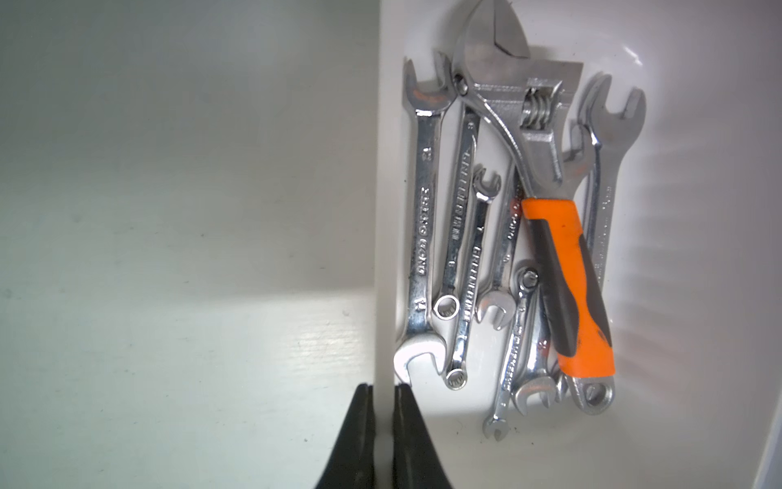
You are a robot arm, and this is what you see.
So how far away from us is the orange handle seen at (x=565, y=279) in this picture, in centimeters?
13.8 cm
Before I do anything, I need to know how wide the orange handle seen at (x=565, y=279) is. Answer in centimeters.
2.7 cm
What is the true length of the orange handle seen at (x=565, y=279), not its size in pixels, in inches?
3.6 in
